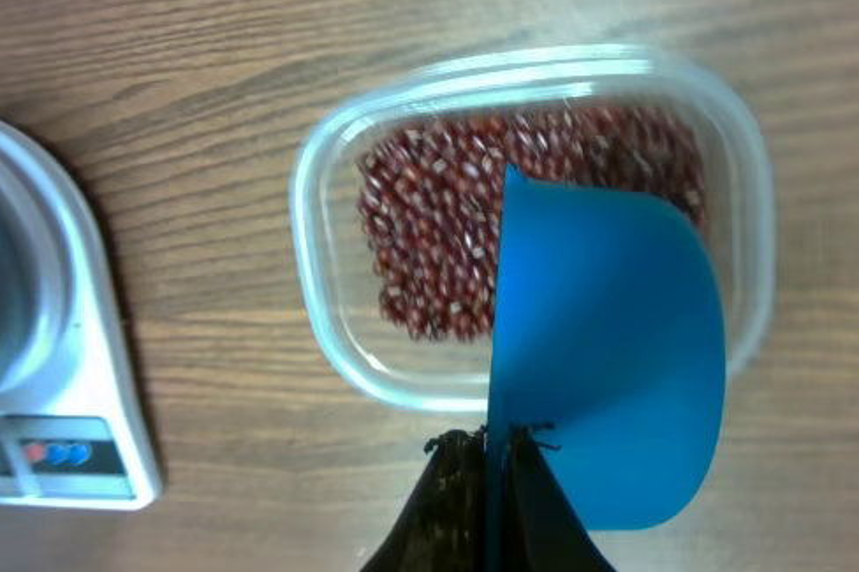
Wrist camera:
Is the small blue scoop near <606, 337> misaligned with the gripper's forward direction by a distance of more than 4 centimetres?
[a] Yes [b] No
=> [b]
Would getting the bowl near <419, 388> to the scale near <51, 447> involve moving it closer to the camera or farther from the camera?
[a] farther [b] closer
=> [a]
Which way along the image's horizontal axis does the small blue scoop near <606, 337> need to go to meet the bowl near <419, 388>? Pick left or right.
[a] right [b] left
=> [b]
